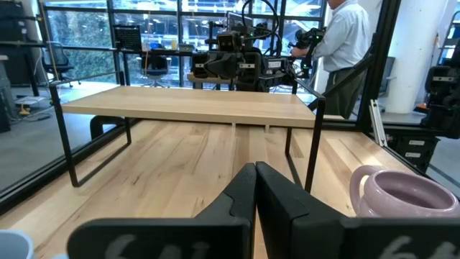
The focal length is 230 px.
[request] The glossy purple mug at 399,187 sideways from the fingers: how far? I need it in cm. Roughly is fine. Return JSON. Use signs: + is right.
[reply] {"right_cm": 20}
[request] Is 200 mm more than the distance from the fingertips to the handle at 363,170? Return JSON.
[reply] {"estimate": false}
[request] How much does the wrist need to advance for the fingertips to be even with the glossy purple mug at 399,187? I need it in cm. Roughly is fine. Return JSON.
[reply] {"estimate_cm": 15}
